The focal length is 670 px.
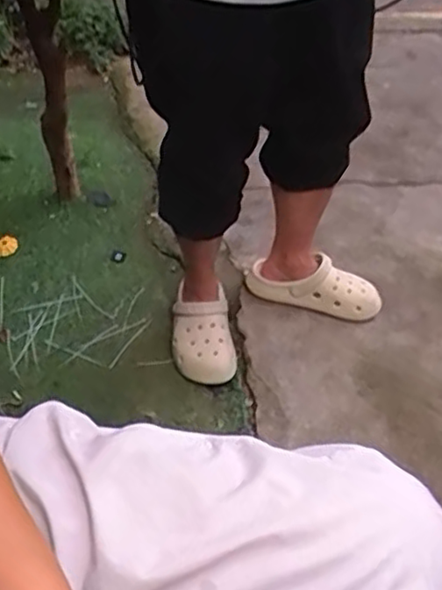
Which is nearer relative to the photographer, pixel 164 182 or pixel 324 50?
pixel 324 50

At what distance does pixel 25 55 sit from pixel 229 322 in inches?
59.51

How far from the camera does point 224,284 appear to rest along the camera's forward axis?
1450mm

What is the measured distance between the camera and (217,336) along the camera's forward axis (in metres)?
1.268

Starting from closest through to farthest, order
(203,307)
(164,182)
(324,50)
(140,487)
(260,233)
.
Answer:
1. (140,487)
2. (324,50)
3. (164,182)
4. (203,307)
5. (260,233)

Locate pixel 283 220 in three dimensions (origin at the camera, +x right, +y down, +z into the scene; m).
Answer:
(0.115, -0.137, 1.244)

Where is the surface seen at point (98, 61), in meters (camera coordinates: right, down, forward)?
(-0.430, -0.820, 2.357)

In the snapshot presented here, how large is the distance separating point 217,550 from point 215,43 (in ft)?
2.213

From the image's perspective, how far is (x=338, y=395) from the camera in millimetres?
1228

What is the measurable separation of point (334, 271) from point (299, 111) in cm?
43.5

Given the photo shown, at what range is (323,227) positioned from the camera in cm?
164.3

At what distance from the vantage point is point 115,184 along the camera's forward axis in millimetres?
1744

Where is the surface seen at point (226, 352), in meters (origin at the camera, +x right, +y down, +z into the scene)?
(0.010, 0.108, 1.262)

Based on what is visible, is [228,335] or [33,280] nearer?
[228,335]

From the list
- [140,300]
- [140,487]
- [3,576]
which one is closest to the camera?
[3,576]

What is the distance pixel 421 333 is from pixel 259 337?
1.066ft

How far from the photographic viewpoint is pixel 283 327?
133.8cm

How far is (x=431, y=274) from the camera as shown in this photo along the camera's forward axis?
5.001 ft

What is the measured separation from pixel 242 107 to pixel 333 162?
0.623 ft

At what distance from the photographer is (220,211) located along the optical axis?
114.0 centimetres

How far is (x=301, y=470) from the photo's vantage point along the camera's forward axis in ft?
1.362

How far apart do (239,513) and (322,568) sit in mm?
54
